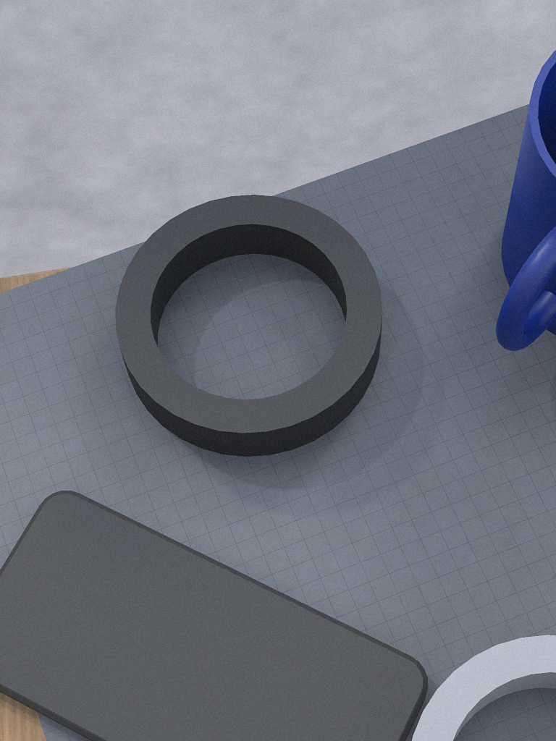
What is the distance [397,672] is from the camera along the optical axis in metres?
0.513

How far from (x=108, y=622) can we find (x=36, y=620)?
2.7 centimetres

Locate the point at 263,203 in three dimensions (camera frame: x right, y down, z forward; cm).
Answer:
(-0.6, -6.7, 57.8)

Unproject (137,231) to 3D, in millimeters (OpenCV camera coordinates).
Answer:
(-113, -112, 1172)

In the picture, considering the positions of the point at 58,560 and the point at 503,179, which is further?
the point at 503,179

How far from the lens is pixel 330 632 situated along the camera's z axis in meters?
0.520

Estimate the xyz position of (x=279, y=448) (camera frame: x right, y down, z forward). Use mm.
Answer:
(1, 30, 554)

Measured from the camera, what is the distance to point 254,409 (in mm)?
540

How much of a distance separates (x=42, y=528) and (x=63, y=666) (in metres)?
0.053

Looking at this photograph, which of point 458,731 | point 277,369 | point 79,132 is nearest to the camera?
point 458,731

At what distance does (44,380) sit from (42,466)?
1.44 inches

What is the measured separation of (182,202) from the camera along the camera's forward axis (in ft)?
3.749

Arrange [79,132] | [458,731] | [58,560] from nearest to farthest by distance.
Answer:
1. [458,731]
2. [58,560]
3. [79,132]

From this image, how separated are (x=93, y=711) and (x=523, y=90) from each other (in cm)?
69.6

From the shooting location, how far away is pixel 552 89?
530mm

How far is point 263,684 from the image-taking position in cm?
51.3

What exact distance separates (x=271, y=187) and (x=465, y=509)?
24.90 inches

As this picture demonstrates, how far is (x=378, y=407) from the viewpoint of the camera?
0.565 metres

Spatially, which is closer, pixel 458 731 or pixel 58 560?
pixel 458 731

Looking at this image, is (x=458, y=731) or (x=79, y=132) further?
(x=79, y=132)

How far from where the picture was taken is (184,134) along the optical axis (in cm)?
105.9

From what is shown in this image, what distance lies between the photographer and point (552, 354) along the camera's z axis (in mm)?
571

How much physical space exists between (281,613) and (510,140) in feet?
0.748
